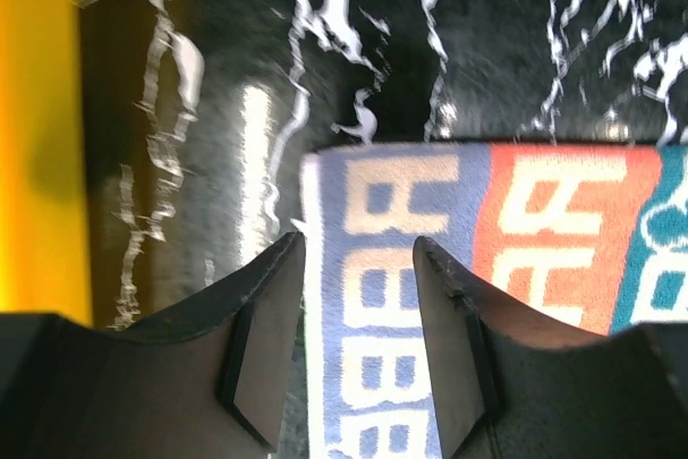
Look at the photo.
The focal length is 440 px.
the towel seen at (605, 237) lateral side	right
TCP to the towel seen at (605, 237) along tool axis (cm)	2
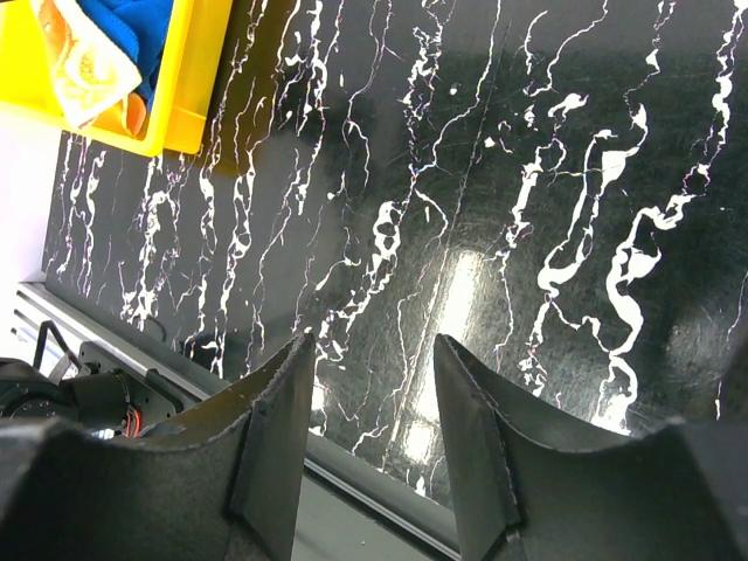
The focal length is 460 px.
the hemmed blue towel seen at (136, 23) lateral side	left
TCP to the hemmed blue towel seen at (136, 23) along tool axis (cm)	38
